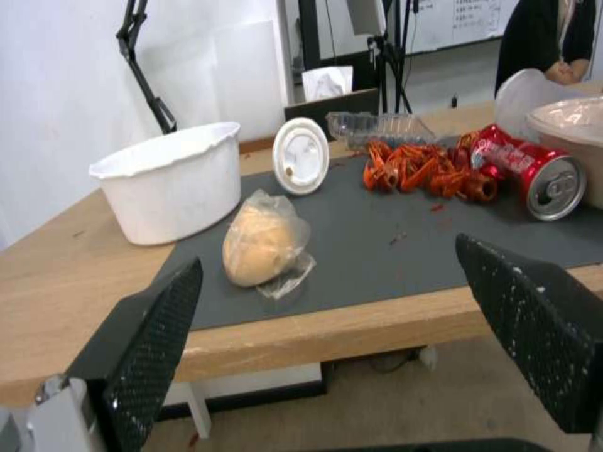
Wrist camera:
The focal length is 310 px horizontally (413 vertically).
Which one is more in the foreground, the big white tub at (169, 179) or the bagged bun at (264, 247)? the bagged bun
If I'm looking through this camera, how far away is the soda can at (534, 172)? 30.7 cm
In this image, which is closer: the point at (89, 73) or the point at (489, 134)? the point at (489, 134)
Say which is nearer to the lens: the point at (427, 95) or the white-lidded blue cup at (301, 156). the white-lidded blue cup at (301, 156)
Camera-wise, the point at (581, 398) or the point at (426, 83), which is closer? the point at (581, 398)
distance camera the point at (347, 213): 41.8 cm
